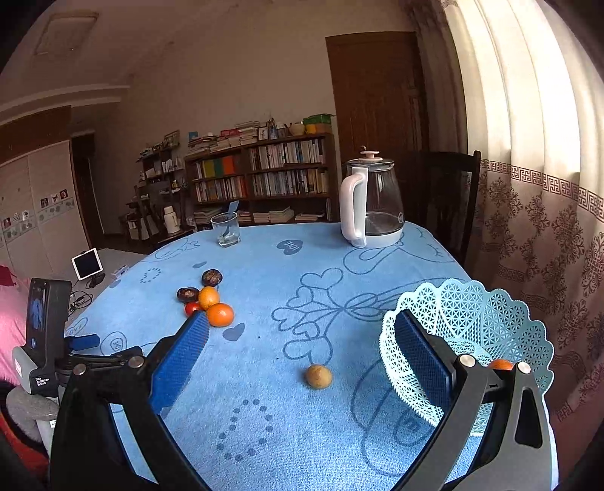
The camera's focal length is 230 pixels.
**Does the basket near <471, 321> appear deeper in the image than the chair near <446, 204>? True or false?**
false

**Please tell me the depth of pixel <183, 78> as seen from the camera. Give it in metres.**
2.034

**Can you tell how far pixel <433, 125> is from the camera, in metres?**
1.311

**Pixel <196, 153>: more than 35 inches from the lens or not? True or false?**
true

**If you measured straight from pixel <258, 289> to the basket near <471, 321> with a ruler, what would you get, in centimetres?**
33.9

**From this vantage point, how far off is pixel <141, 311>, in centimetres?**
34.6

